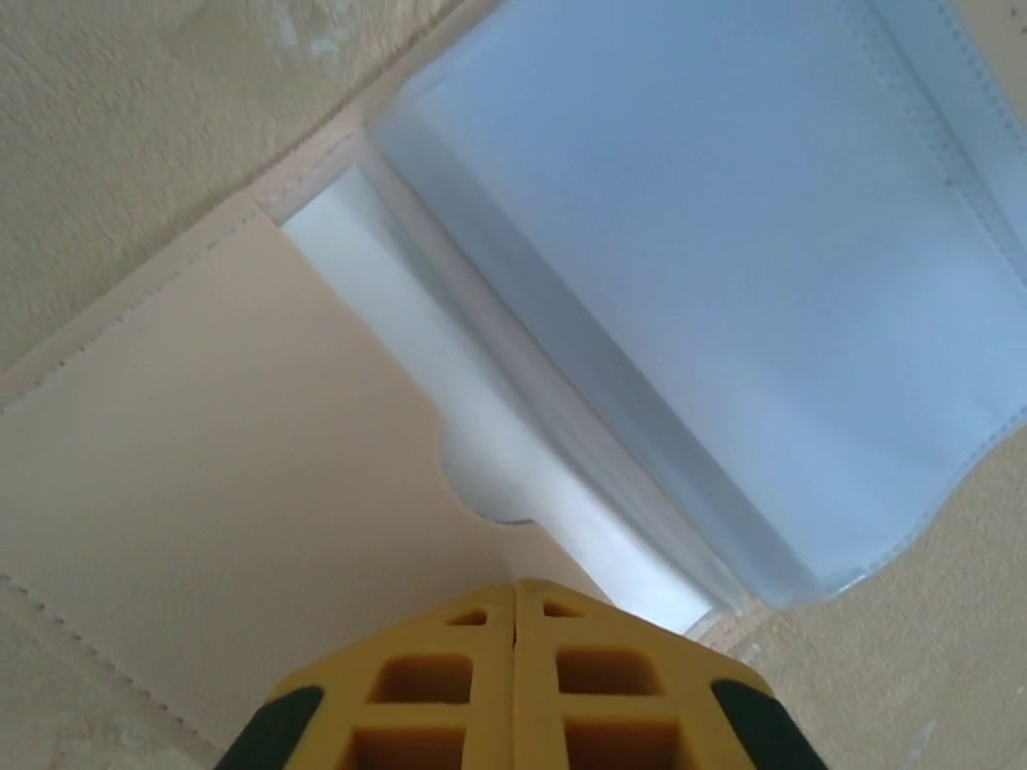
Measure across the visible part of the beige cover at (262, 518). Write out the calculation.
Actual size ~ 6.9 cm
Opposite edges: (92, 669), (413, 386)
Size in pixels = sqrt((413 - 92)**2 + (669 - 386)**2) = 428 px
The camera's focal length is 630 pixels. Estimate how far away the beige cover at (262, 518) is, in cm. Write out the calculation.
Depth = focal length * actual size / size in pixels = 630 * 6.9 / 428 = 10.2 cm
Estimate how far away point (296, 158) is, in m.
0.089
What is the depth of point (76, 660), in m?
0.099
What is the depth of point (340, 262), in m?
0.092
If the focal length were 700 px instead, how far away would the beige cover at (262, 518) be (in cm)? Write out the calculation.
Depth = focal length * actual size / size in pixels = 700 * 6.9 / 428 = 11.3 cm
